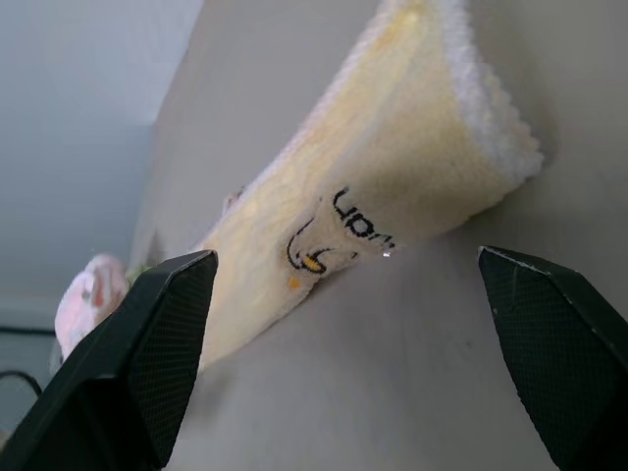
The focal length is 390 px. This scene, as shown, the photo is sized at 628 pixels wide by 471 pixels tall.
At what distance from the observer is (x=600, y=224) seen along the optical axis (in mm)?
93

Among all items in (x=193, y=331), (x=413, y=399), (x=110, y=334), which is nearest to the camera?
(x=110, y=334)

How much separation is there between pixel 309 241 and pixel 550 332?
0.080m

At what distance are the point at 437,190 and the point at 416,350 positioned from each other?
2.19 inches

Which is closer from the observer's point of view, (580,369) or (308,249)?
(580,369)

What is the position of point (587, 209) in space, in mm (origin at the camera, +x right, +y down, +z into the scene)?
(69, -6, 95)

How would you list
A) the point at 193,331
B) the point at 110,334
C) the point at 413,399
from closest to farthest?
the point at 110,334, the point at 193,331, the point at 413,399

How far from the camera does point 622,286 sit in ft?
0.296

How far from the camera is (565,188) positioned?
0.323ft

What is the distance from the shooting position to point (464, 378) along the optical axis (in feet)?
0.362

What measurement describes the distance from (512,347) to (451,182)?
43 millimetres

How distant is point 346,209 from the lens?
11.5cm

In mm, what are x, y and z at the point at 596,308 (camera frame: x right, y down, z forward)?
(49, 13, 66)

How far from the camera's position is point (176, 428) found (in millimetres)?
73

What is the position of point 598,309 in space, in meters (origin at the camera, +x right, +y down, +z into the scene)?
(0.050, 0.013, 0.066)

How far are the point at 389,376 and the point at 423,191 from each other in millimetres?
70

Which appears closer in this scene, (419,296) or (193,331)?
(193,331)

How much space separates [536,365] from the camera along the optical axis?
7.6 cm

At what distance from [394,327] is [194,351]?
7.6 cm

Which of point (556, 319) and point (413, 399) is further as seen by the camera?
point (413, 399)

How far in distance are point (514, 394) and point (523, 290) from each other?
3.3cm

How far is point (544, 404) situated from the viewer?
0.074 meters

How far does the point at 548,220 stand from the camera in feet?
0.327
